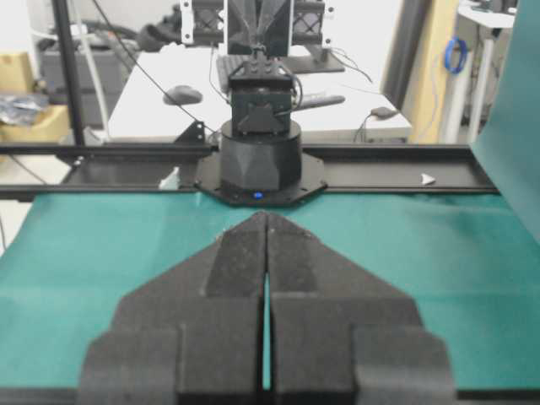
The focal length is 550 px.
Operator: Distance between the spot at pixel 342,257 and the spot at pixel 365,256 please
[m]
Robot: 0.573 m.
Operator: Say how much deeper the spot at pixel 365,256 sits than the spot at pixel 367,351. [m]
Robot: 0.597 m.
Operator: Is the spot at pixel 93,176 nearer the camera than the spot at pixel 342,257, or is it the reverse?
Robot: The spot at pixel 342,257.
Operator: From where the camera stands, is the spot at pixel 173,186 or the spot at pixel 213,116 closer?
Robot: The spot at pixel 173,186.
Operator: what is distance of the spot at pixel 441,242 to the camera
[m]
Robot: 0.705 m.
